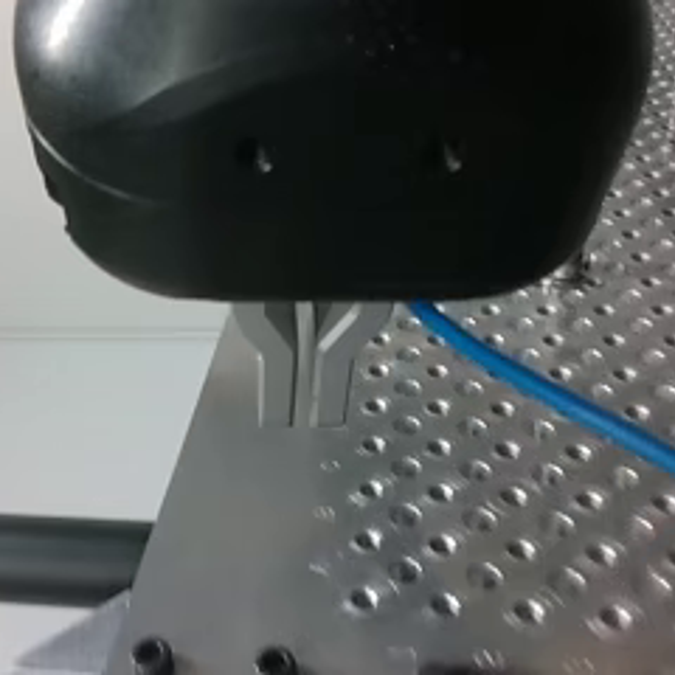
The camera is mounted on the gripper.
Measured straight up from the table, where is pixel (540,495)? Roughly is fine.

0.00 meters.

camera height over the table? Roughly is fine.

0.18 meters.

